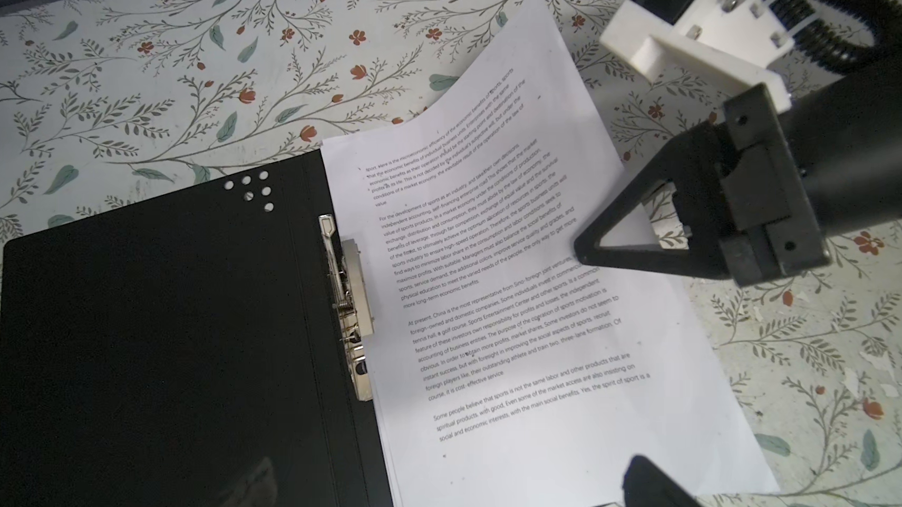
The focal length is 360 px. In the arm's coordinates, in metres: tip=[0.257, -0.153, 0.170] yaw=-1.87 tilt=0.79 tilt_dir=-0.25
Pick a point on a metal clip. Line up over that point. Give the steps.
Metal clip: pixel (343, 269)
Going straight down, the gripper lands at: (455, 433)
Gap right in the image ≈ -0.083 m
Gap up in the image ≈ 0.109 m
Image right, in the arm's axes = (cos(yaw), sin(yaw)) = (cos(-1.87), sin(-1.87)) = (-0.295, -0.956)
Image up, in the arm's axes = (-sin(yaw), cos(yaw)) = (0.956, -0.295)
Move = gap right * image right + gap up * image up = -0.083 * (-0.295, -0.956) + 0.109 * (0.956, -0.295) = (0.129, 0.047) m
New position = tip + move = (0.257, -0.153) + (0.129, 0.047) = (0.386, -0.106) m
Distance to move = sqrt(0.129^2 + 0.047^2) = 0.137 m
Lined up before moving (within 0.02 m)? 0.137 >= 0.02, so no
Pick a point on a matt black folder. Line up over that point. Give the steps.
Matt black folder: pixel (188, 460)
Going straight down, the gripper lands at: (455, 433)
Gap right in the image ≈ -0.184 m
Gap up in the image ≈ -0.015 m
Image right, in the arm's axes = (cos(yaw), sin(yaw)) = (cos(-1.87), sin(-1.87)) = (-0.295, -0.956)
Image up, in the arm's axes = (-sin(yaw), cos(yaw)) = (0.956, -0.295)
Move = gap right * image right + gap up * image up = -0.184 * (-0.295, -0.956) + (-0.015) * (0.956, -0.295) = (0.040, 0.180) m
New position = tip + move = (0.257, -0.153) + (0.040, 0.180) = (0.297, 0.027) m
Distance to move = sqrt(0.040^2 + 0.180^2) = 0.184 m
Lined up before moving (within 0.02 m)? 0.184 >= 0.02, so no
